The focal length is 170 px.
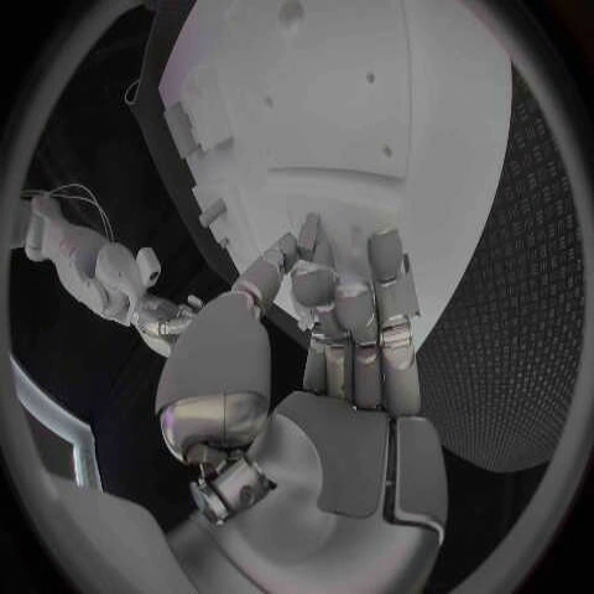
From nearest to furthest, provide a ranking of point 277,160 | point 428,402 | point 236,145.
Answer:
point 277,160 < point 236,145 < point 428,402

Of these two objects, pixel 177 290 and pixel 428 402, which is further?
pixel 177 290

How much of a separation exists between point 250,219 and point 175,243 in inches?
33.95

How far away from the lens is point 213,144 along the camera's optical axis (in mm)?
123

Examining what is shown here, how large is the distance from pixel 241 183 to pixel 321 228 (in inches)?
4.37

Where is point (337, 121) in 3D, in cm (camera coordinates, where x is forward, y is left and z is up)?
(7.2, -2.0, 7.7)

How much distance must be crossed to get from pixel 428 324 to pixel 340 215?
0.105 meters

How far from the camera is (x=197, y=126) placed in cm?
12.5

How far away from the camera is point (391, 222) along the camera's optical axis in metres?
0.089

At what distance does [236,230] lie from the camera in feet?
0.745

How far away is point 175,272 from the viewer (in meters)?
0.815

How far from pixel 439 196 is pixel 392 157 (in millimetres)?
31

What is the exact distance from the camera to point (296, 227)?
147 mm

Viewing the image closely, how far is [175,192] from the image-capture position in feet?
1.251

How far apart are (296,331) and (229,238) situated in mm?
205

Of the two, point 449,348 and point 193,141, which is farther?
point 193,141

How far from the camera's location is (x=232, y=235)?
24.6cm

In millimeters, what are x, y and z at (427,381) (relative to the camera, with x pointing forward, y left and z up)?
(167, -161, -86)

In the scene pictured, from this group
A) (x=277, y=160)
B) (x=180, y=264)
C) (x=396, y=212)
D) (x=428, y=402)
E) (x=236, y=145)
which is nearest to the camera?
(x=396, y=212)

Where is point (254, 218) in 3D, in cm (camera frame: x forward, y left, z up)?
(19.6, 5.7, 7.7)

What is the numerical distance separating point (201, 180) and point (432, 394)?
17.13 inches

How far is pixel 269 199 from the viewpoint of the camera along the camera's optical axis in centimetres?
15.3

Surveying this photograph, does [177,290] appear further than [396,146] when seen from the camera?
Yes
